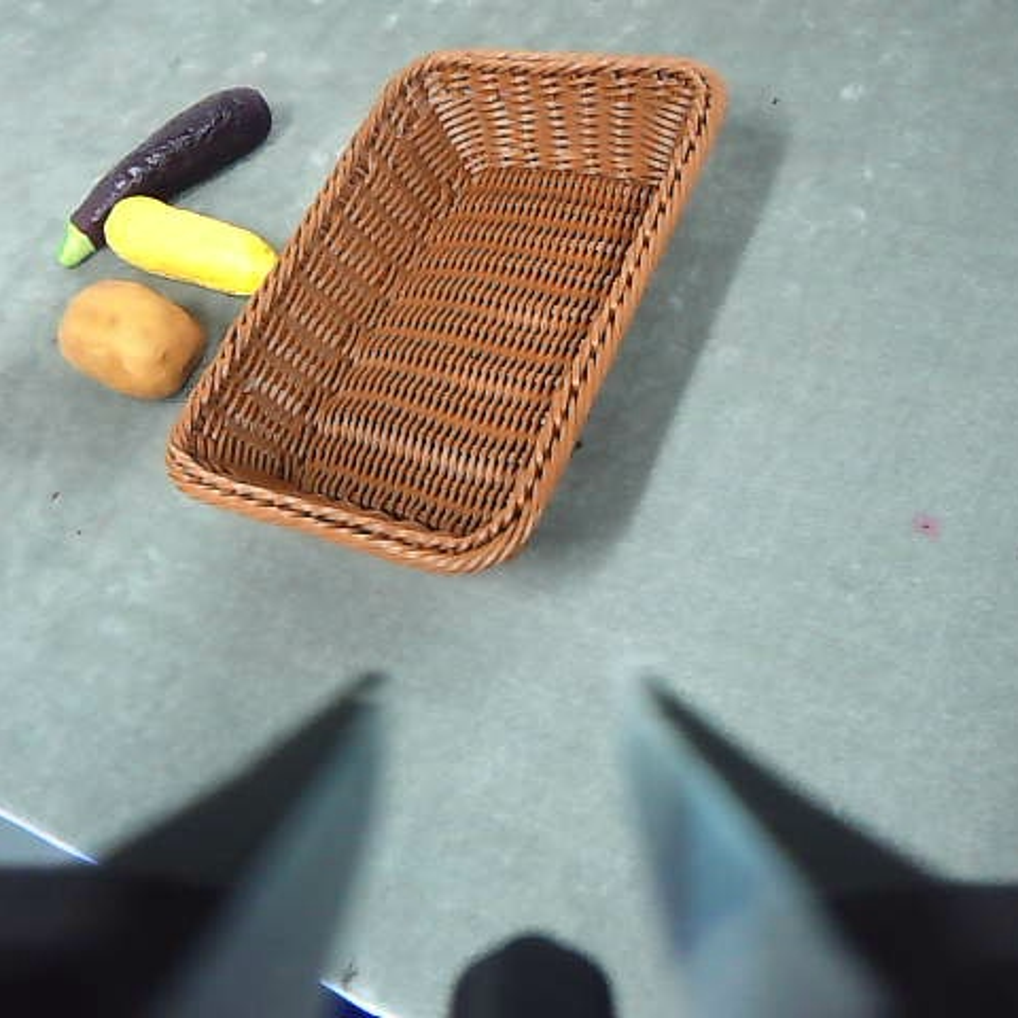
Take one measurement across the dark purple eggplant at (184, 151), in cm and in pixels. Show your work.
Physical span ≈ 15.0 cm
Endpoints: (66, 229), (263, 101)
Apparent span = √((263 − 66)² + (229 − 101)²) = 235 px
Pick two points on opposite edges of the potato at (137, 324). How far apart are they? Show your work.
Physical span ≈ 5.8 cm
Endpoints: (104, 384), (156, 292)
Apparent span = √((156 − 104)² + (384 − 292)²) = 106 px
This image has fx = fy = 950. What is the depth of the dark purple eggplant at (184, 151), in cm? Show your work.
Distance = focal length × physical span ÷ apparent span = 950 × 15.0 ÷ 235 = 60.6 cm
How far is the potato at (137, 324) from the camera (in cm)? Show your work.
Distance = focal length × physical span ÷ apparent span = 950 × 5.8 ÷ 106 = 52.0 cm
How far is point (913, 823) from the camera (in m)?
0.342
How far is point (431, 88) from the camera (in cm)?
52.8
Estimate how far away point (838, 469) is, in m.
0.414
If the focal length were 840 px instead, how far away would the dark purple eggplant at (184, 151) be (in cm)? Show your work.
Distance = focal length × physical span ÷ apparent span = 840 × 15.0 ÷ 235 = 53.6 cm
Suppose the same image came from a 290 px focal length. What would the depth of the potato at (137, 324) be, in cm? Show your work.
Distance = focal length × physical span ÷ apparent span = 290 × 5.8 ÷ 106 = 15.9 cm
